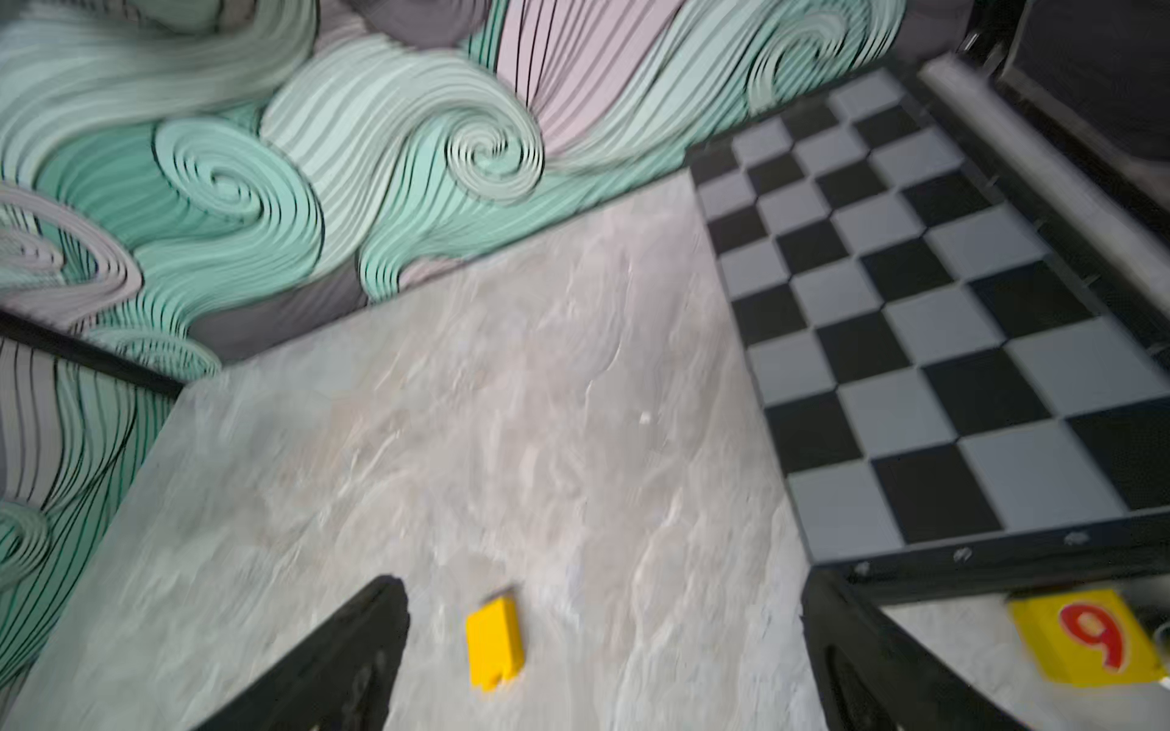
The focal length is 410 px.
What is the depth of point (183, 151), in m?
0.44
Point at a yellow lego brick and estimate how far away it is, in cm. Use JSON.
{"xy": [493, 628], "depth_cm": 27.5}
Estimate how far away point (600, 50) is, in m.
0.40
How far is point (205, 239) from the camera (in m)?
0.51
